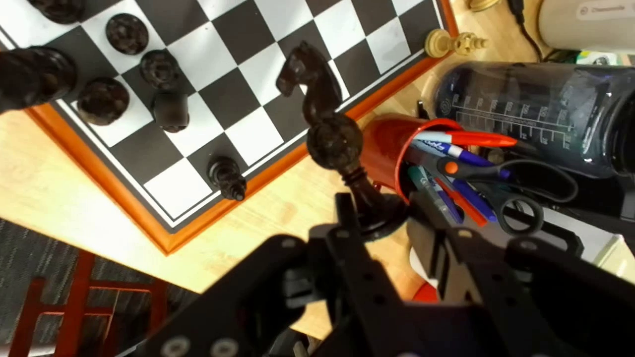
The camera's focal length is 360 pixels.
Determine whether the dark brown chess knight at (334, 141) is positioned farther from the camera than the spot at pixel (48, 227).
no

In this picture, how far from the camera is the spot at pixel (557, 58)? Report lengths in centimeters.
46.8 centimeters

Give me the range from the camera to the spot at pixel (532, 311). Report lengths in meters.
0.085 meters

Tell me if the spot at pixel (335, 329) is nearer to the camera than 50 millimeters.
no

